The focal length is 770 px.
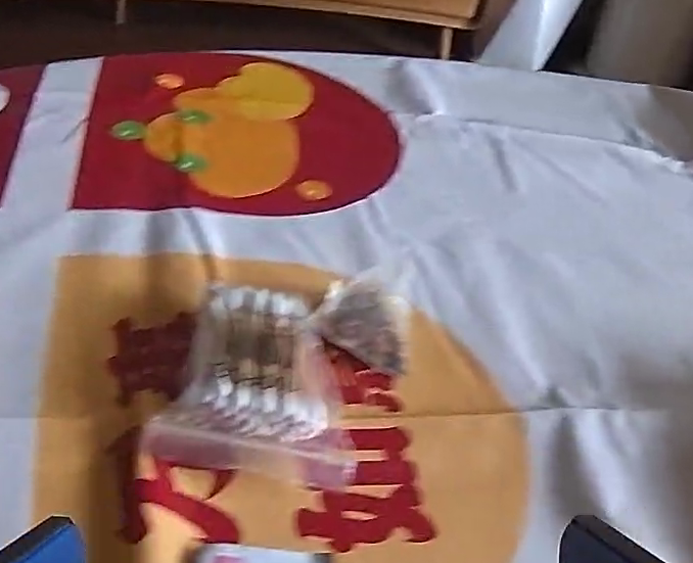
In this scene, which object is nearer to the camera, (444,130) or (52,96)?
(52,96)

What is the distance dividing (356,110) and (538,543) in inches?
13.44

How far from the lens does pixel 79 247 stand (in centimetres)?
36.9

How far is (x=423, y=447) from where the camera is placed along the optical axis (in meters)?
0.314

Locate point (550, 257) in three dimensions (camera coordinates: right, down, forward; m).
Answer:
(0.121, -0.015, 0.446)

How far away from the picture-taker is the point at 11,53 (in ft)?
4.825

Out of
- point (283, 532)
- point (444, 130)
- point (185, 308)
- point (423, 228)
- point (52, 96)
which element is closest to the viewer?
point (283, 532)

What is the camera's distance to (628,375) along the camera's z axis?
380 millimetres

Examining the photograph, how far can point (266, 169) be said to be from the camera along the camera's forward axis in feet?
1.492

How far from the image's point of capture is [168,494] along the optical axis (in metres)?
0.267

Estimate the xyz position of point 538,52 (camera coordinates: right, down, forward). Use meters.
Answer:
(0.474, -0.571, 1.802)

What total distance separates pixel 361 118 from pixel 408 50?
127.4 cm

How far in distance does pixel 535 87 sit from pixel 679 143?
0.137 m

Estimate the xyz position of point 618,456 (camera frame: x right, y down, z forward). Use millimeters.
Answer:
(125, 78, 329)

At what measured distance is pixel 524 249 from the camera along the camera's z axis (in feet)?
1.467

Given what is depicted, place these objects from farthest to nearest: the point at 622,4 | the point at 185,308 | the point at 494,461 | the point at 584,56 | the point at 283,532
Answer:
the point at 584,56 > the point at 622,4 > the point at 185,308 > the point at 494,461 > the point at 283,532

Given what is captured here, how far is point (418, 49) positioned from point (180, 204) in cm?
144.6

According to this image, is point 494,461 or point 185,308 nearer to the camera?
point 494,461

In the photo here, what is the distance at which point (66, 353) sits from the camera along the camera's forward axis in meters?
0.315

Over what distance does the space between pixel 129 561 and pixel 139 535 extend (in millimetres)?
10

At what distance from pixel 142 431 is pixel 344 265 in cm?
15.5

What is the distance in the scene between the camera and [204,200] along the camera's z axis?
0.418 m

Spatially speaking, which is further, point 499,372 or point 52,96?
point 52,96
